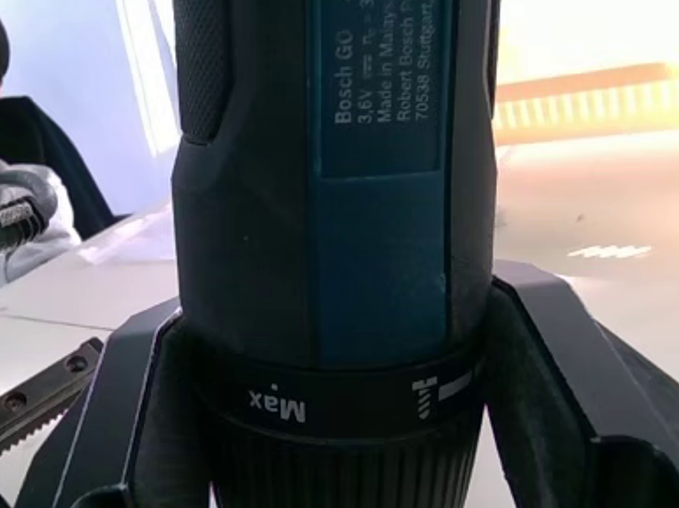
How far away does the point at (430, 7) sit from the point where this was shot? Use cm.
6.5

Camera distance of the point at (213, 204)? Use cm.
7.1

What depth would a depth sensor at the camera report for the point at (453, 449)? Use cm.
8.4

